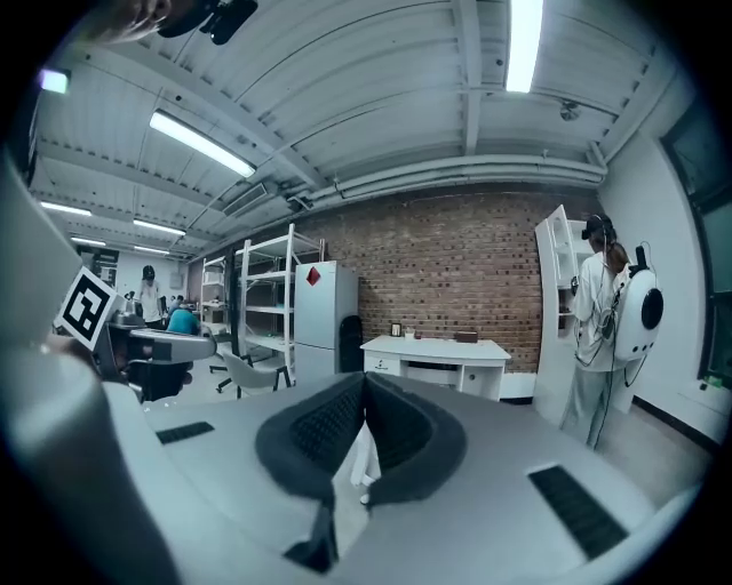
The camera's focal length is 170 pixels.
Going straight from the desk at pixel [440, 350] to the point at [403, 373] covers 0.4 m.
Seen from the camera, the desk at pixel [440, 350] lies at a depth of 1.3 m.
The depth of the point at [447, 362] is 1.2 m.
The range from the camera to the point at [380, 357] is 1.4 m.
Seen from the camera, the point at [508, 399] lies at a depth of 1.3 m.
Seen from the camera, the point at [273, 325] lies further off than the point at [523, 243] by about 1.2 m.
The point at [264, 280] lies at roughly 2.2 m from the camera.
The camera sees the point at [403, 373] at a depth of 1.5 m.
